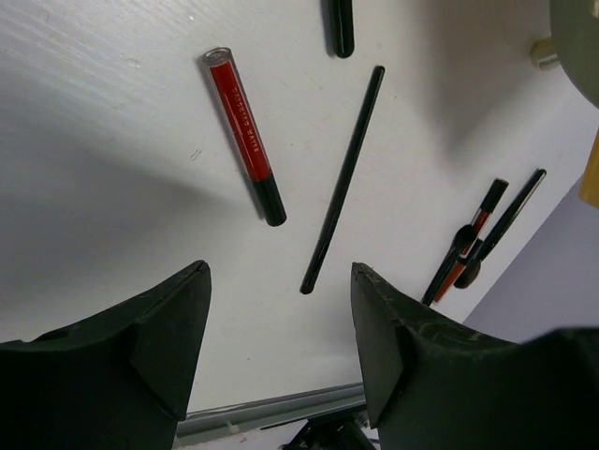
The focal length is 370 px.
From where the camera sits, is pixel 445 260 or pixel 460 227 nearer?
pixel 460 227

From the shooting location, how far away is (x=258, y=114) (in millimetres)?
188

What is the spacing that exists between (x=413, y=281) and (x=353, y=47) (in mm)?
307

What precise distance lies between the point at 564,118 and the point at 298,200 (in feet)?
1.267

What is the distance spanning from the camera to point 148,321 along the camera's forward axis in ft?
0.285

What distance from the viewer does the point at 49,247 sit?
0.161 meters

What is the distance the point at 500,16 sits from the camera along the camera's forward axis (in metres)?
0.257

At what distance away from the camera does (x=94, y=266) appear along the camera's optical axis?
180 millimetres

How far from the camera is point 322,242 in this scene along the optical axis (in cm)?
27.7

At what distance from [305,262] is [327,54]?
14.8cm

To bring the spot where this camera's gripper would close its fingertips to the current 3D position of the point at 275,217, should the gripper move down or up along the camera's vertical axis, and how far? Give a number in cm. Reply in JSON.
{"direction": "up", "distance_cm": 2.4}

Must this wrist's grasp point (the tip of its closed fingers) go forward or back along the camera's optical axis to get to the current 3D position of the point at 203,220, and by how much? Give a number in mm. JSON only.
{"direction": "forward", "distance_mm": 54}

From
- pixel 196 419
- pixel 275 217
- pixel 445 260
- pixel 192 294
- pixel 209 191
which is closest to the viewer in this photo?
pixel 192 294

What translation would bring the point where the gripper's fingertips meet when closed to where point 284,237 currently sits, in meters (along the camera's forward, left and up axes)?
(0.103, 0.000, 0.011)

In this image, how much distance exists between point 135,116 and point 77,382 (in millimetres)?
122

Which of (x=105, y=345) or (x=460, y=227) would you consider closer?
(x=105, y=345)

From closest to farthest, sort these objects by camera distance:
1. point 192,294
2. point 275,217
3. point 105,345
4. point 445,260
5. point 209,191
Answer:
point 105,345
point 192,294
point 209,191
point 275,217
point 445,260

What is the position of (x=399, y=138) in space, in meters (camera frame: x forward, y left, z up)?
(0.266, -0.077, 0.065)

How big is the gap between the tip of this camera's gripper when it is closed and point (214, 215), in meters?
0.072

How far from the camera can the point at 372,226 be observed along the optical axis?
310 millimetres

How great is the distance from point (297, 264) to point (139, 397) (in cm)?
19.9

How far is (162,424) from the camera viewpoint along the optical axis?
0.315ft

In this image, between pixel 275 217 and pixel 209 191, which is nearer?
pixel 209 191

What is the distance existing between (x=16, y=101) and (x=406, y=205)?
0.921ft

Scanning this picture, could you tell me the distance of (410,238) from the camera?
363 millimetres

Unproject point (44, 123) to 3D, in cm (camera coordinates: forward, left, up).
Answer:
(13.6, 9.3, 3.9)

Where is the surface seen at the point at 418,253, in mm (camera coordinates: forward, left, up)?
(395, -136, -27)
